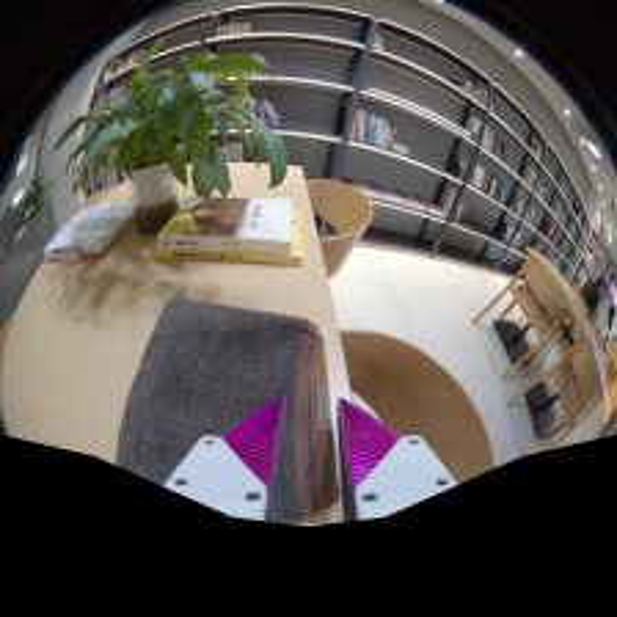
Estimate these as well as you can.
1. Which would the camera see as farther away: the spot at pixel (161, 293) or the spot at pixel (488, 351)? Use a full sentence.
Of the spot at pixel (161, 293) and the spot at pixel (488, 351), the more remote from the camera is the spot at pixel (488, 351).
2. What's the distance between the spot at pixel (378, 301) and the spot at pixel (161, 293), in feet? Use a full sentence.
Going straight from the spot at pixel (378, 301) to the spot at pixel (161, 293) covers 4.6 feet.
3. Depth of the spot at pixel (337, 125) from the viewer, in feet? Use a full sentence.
The camera sees the spot at pixel (337, 125) at a depth of 4.7 feet.
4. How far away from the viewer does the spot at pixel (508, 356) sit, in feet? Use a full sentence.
The spot at pixel (508, 356) sits 4.4 feet from the camera.
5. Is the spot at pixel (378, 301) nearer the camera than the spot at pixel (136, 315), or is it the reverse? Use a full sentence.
In the depth comparison of the spot at pixel (378, 301) and the spot at pixel (136, 315), the closer one is the spot at pixel (136, 315).
